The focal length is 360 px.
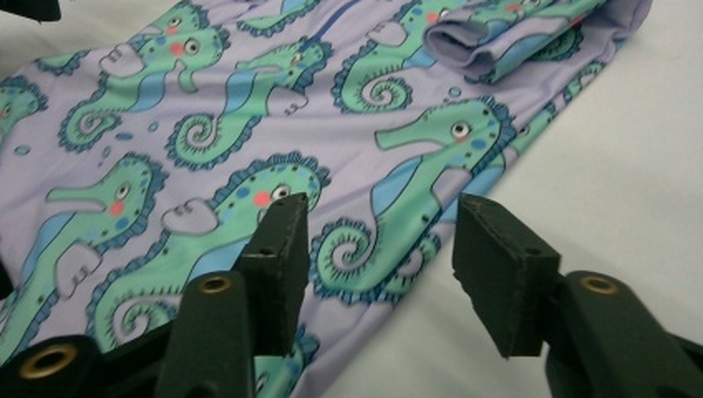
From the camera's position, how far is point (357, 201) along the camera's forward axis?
157 mm

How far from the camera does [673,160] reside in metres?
0.146

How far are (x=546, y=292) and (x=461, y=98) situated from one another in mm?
128

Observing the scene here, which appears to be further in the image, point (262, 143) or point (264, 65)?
point (264, 65)

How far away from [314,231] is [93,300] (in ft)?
0.316

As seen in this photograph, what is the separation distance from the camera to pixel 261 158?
0.178m

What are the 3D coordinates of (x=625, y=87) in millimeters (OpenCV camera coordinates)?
(132, -54, 172)

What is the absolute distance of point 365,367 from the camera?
0.122m

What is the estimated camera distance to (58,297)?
0.501ft

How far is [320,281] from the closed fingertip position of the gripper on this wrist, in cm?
4.2

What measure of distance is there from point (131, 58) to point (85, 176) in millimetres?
98

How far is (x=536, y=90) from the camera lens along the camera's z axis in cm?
17.3

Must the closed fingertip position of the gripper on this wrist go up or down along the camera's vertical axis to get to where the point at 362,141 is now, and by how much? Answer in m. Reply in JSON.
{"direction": "up", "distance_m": 0.034}

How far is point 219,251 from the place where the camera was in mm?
152

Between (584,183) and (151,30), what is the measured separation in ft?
0.958

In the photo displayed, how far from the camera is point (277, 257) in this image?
7.0 cm

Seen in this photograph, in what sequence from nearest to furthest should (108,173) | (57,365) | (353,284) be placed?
(57,365), (353,284), (108,173)

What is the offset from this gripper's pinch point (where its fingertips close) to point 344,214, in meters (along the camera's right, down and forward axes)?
(-0.012, 0.000, 0.042)

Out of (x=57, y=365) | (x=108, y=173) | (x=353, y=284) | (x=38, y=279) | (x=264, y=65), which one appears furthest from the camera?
(x=264, y=65)

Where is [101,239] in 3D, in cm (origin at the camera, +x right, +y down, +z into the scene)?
(-11.5, 1.9, 16.6)

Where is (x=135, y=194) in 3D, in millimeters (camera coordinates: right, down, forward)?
(-107, -2, 178)

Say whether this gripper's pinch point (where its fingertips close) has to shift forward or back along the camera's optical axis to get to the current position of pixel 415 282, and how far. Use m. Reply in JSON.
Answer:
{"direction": "forward", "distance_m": 0.023}

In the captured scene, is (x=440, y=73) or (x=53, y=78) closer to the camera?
(x=440, y=73)

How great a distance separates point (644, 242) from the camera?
0.427 feet

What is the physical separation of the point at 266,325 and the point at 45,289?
14.4cm

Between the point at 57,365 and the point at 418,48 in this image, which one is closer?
the point at 57,365

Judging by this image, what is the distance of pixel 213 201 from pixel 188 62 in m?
0.117
